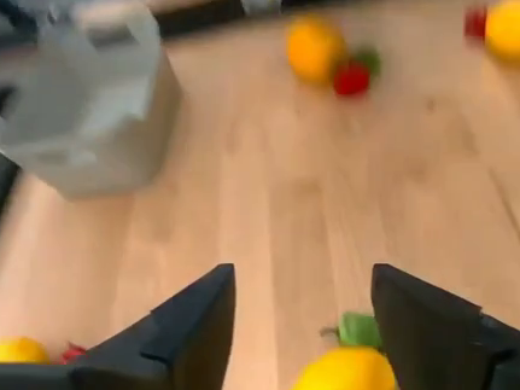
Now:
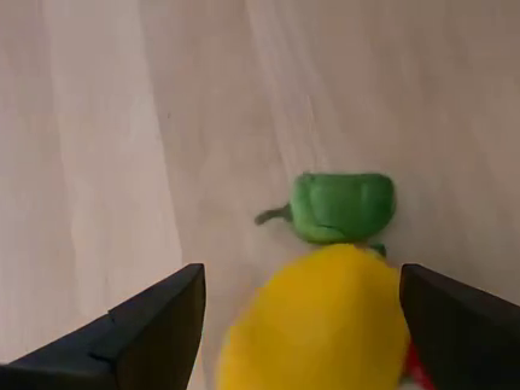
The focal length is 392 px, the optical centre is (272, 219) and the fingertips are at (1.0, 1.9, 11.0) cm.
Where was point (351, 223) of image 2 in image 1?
[369, 338]
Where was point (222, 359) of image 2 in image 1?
out of view
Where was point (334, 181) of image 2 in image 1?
[362, 317]
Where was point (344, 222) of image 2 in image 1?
[365, 338]
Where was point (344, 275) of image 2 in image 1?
[361, 360]
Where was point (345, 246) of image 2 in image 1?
[365, 349]
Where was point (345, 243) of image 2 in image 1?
[365, 347]
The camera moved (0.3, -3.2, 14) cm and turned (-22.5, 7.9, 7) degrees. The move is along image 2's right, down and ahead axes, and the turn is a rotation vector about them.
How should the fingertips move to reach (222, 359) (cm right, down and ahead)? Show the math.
In image 1: out of view, so can't triangulate
Estimated depth ≈ 11.0 cm
Right of the camera = (x - centre x) · depth / focal length = (222 - 272) · 11.0 / 392 = -1.4 cm
Down from the camera = (y - centre y) · depth / focal length = (359 - 219) · 11.0 / 392 = 3.9 cm
From the fingertips = (right, down, depth) - fingertips = (-1.4, 3.9, 11.0) - (1.0, 1.9, 11.0) = (-2.4, 2.0, 0.0) cm
Between the fingers? no
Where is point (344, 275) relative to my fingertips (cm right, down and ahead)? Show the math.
In image 1: (361, 360)
Lens distortion: small
Without the rotation = (361, 360) rotated by (22.5, -7.9, -7) degrees = (308, 192)
Disparity in y = 192 - 275 = -83 px
Pixels from centre = 192 - 219 = -27 px
Depth = (focal length · move down - pixels from centre · move ahead) / disparity = (392 · (-3.2) - (-27) · 14) / (-83) = (-1254.4 - (-378)) / (-83) = -876.4 / (-83) = 10.6 cm
Right of the camera = (x - centre x) · depth / focal length = (344 - 272) · 10.6 / 392 = 1.9 cm
Down from the camera = (y - centre y) · depth / focal length = (275 - 219) · 10.6 / 392 = 1.5 cm
From the fingertips = (right, down, depth) - fingertips = (1.9, 1.5, 10.6) - (1.0, 1.9, 11.0) = (0.9, -0.4, -0.4) cm
Between the fingers? yes
